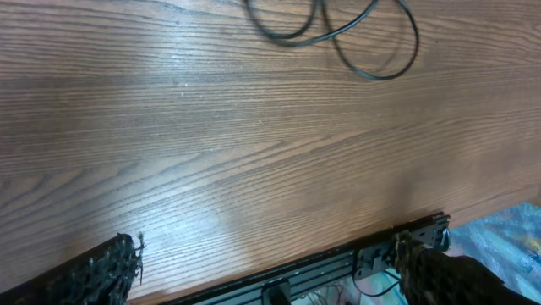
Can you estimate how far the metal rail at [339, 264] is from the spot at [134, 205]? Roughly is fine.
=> ~34 centimetres
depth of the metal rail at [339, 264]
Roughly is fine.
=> ~47 centimetres
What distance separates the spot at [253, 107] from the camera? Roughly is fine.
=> ~33 centimetres
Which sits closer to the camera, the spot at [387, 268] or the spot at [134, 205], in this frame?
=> The spot at [134, 205]
